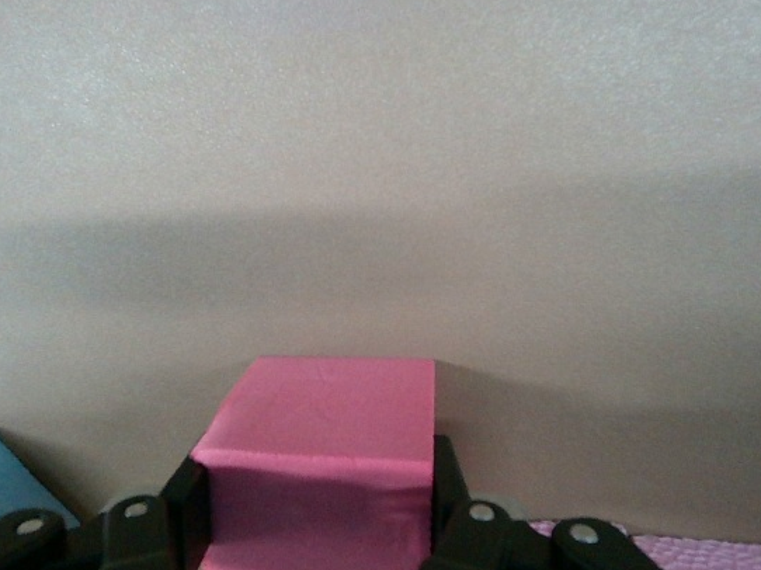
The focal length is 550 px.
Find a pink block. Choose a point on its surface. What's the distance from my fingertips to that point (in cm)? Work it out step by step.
Where the fingertips would meet: at (325, 477), depth ≈ 16.4 cm
Pink block: at (316, 451), depth ≈ 12.5 cm
Ahead = object depth − fingertip depth = 12.5 − 16.4 = -3.9 cm
Right of the fingertips ≈ 0.0 cm
Down from the fingertips ≈ -2.1 cm
Distance = √(ahead² + right² + down²) = √((-3.9)² + 0.0² + (-2.1)²) = 4.4 cm
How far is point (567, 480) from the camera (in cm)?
17.6
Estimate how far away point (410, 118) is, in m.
0.16
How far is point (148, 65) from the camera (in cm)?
16.8
